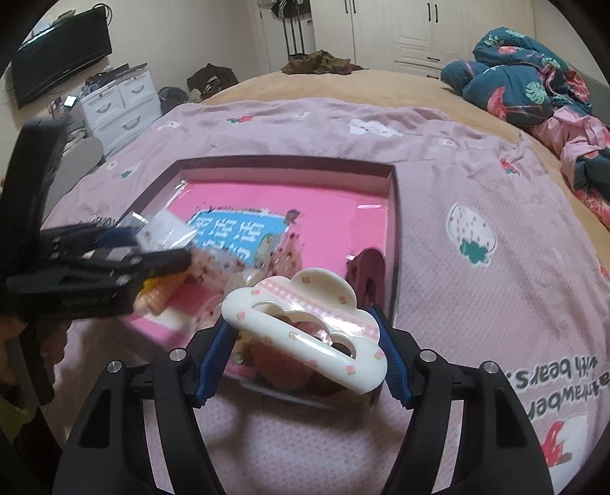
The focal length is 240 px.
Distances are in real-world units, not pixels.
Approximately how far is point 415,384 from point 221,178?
31.3 cm

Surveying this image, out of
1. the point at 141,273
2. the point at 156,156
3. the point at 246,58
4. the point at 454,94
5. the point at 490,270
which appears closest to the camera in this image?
the point at 141,273

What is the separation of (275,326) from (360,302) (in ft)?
0.25

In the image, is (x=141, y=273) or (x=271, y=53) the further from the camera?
(x=271, y=53)

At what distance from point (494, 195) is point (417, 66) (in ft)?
7.66

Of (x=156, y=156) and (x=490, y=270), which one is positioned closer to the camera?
(x=490, y=270)

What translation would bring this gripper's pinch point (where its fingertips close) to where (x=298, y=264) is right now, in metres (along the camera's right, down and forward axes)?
(-0.005, -0.025, 0.057)

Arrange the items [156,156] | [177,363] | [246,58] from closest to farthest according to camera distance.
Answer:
[177,363] < [156,156] < [246,58]

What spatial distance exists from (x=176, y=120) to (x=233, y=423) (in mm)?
764

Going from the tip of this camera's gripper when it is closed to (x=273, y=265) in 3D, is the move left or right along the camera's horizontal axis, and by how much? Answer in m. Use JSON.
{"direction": "left", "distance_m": 0.023}

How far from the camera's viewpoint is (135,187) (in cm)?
32.7

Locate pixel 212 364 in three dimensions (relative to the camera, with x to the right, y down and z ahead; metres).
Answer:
(-0.033, 0.042, 0.074)

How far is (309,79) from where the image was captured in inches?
32.94

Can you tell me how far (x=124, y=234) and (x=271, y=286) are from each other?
16.1cm

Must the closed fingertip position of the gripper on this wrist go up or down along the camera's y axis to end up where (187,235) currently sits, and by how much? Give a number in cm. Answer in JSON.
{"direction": "up", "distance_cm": 4.7}

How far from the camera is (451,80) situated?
716mm

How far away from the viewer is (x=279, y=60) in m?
2.39

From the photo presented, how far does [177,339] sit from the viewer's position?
0.16 metres

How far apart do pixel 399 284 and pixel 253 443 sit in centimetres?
14.2

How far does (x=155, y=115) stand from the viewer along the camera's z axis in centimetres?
113.9

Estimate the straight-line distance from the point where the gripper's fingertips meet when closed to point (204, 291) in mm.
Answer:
106

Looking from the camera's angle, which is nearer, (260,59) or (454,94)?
(454,94)

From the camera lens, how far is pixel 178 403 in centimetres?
5.0

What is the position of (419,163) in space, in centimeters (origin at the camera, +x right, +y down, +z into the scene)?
(15.9, -11.7, 27.4)

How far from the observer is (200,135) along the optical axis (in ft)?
1.39

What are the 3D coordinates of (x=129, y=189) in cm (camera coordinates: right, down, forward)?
(-31.4, -11.1, 32.9)

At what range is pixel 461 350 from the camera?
0.13 metres
